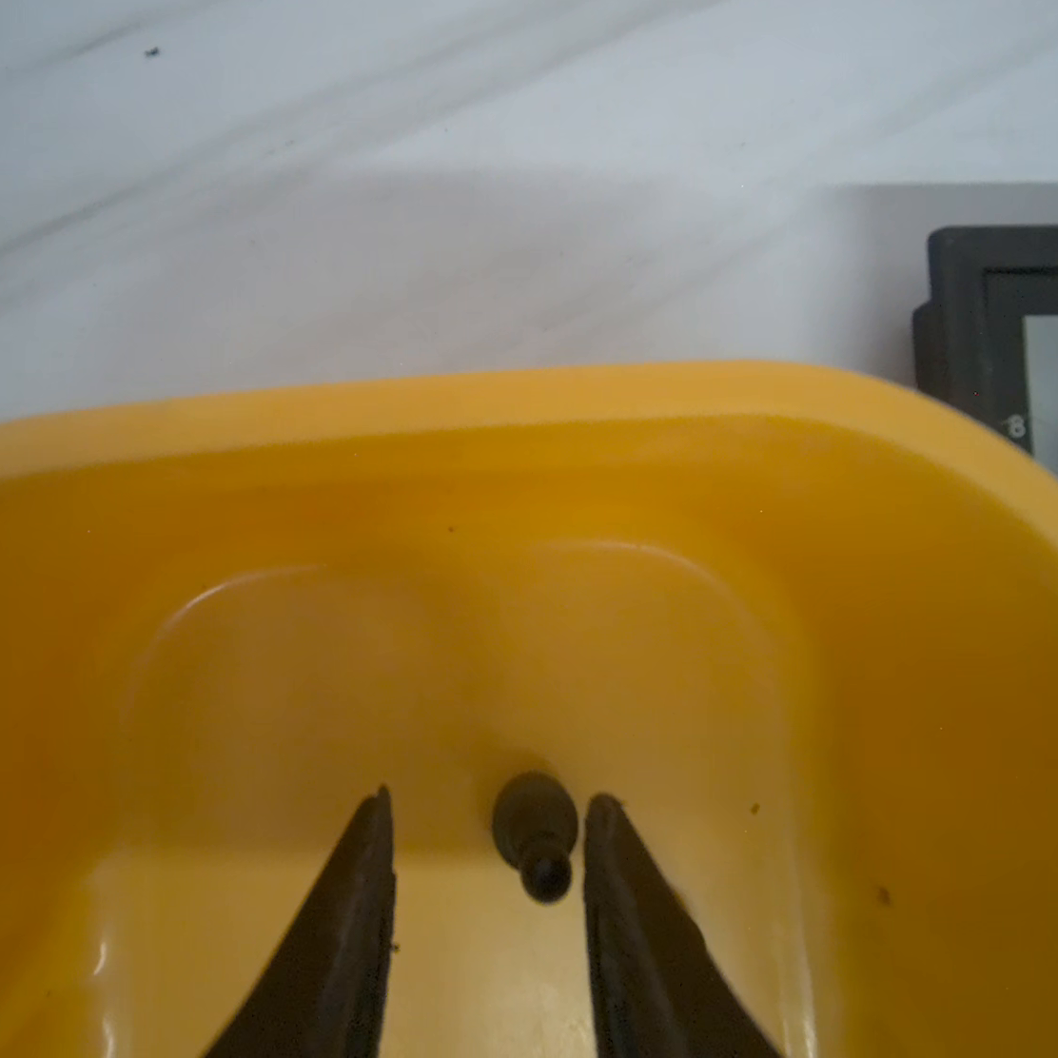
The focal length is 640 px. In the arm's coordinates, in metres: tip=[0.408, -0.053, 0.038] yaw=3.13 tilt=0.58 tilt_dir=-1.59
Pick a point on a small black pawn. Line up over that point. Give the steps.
Small black pawn: pixel (534, 810)
Spot straight below the gripper: (484, 776)
Offset right in the picture ≈ 0.009 m
Offset up in the picture ≈ -0.004 m
Picture right, in the arm's axes = (cos(yaw), sin(yaw)) = (cos(3.13), sin(3.13)) = (-1.000, 0.012)
Picture up, in the arm's axes = (-sin(yaw), cos(yaw)) = (-0.012, -1.000)
Move = offset right · picture right + offset up · picture up = 0.009 · (-1.000, 0.012) + (-0.004) · (-0.012, -1.000) = (-0.009, 0.004) m
New position = tip + move = (0.408, -0.053) + (-0.009, 0.004) = (0.399, -0.049) m
Length of the move = √((-0.009)² + 0.004²) = 0.010 m
Lined up already (within 0.02 m)? 0.010 < 0.02, so yes
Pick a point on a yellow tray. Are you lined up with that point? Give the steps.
Yellow tray: pixel (217, 616)
Spot straight below the gripper: (484, 776)
Offset right in the picture ≈ -0.050 m
Offset up in the picture ≈ 0.028 m
Picture right, in the arm's axes = (cos(yaw), sin(yaw)) = (cos(3.13), sin(3.13)) = (-1.000, 0.012)
Picture up, in the arm's axes = (-sin(yaw), cos(yaw)) = (-0.012, -1.000)
Move = offset right · picture right + offset up · picture up = -0.050 · (-1.000, 0.012) + 0.028 · (-0.012, -1.000) = (0.050, -0.029) m
New position = tip + move = (0.408, -0.053) + (0.050, -0.029) = (0.458, -0.082) m
Length of the move = √(0.050² + (-0.029)²) = 0.058 m
Lined up (within 0.02 m)? 0.058 ≥ 0.02, so no
